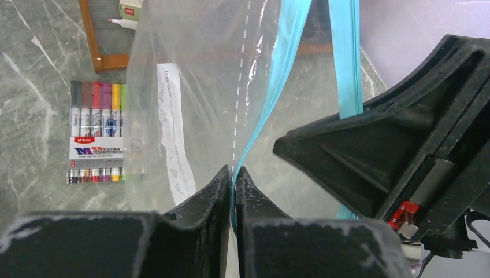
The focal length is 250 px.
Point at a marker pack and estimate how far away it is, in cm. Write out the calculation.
Pixel: (96, 152)
Endpoints: (96, 181), (97, 82)
Apparent size = sqrt((97 - 96)^2 + (181 - 82)^2) = 99 px
Real size ≈ 13.8 cm
Depth = focal length * real size / apparent size = 250 * 13.8 / 99 = 34.8 cm
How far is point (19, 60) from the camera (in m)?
0.329
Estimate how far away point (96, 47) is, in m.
0.340
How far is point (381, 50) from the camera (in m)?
0.635
